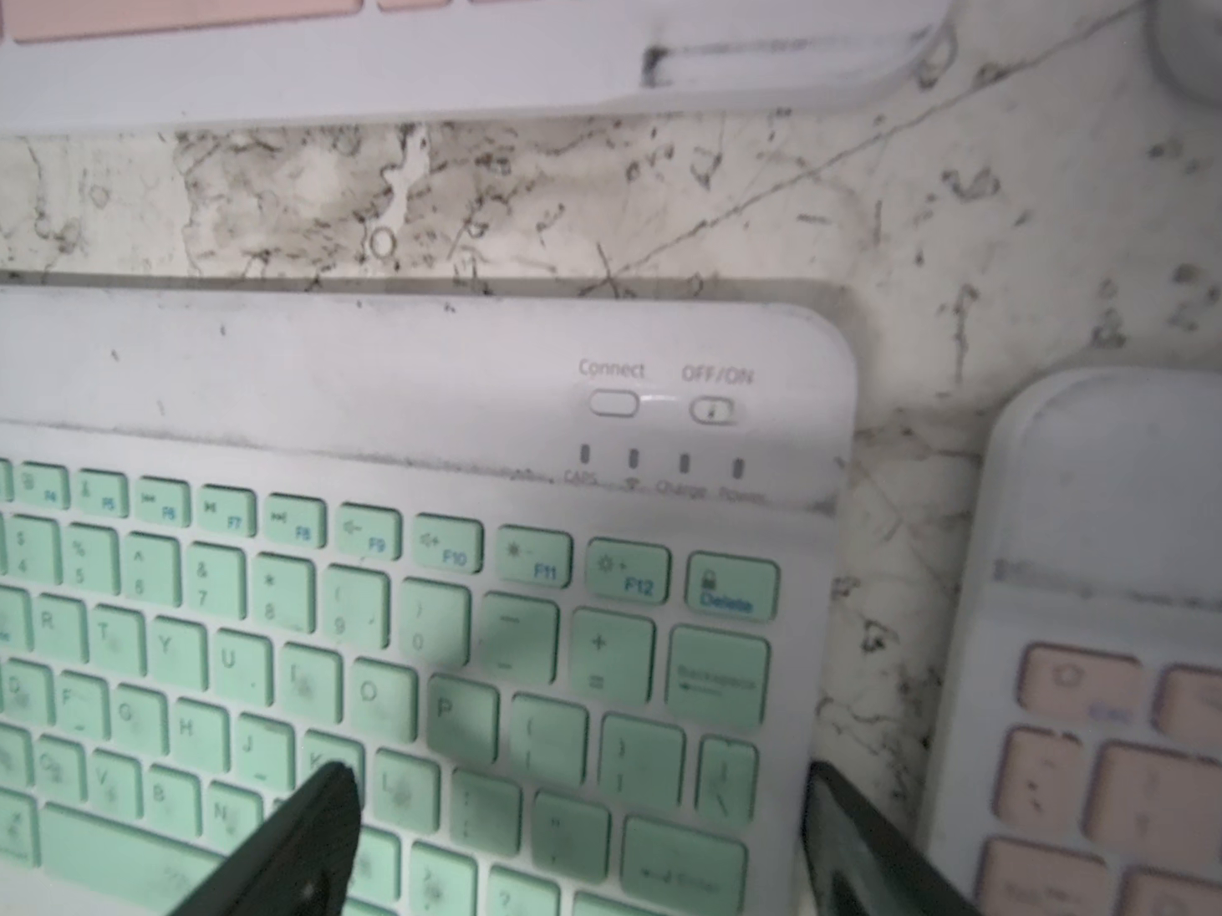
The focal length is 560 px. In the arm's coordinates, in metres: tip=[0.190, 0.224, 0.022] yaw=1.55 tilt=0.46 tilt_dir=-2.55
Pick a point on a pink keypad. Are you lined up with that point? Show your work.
Pink keypad: at (1203, 777)
Where the gripper would land: (590, 783)
Gap right in the image ~ 0.090 m
Gap up in the image ~ 0.012 m
Image right, in the arm's axes = (cos(yaw), sin(yaw)) = (cos(1.55), sin(1.55)) = (0.021, 1.000)
Image up, in the arm's axes = (-sin(yaw), cos(yaw)) = (-1.000, 0.021)
Move = gap right * image right + gap up * image up = 0.090 * (0.021, 1.000) + 0.012 * (-1.000, 0.021) = (-0.010, 0.090) m
Goal = tip + move = (0.190, 0.224) + (-0.010, 0.090) = (0.180, 0.314) m
Length of the move = sqrt((-0.010)**2 + 0.090**2) = 0.091 m
Lined up (within 0.02 m)? 0.091 >= 0.02, so no
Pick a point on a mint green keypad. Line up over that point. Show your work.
Mint green keypad: at (282, 620)
Where the gripper would land: (590, 783)
Gap right in the image ~ -0.063 m
Gap up in the image ~ 0.023 m
Image right, in the arm's axes = (cos(yaw), sin(yaw)) = (cos(1.55), sin(1.55)) = (0.021, 1.000)
Image up, in the arm's axes = (-sin(yaw), cos(yaw)) = (-1.000, 0.021)
Move = gap right * image right + gap up * image up = -0.063 * (0.021, 1.000) + 0.023 * (-1.000, 0.021) = (-0.024, -0.063) m
Goal = tip + move = (0.190, 0.224) + (-0.024, -0.063) = (0.166, 0.161) m
Length of the move = sqrt((-0.024)**2 + (-0.063)**2) = 0.067 m
Lined up before moving (within 0.02 m)? 0.067 >= 0.02, so no
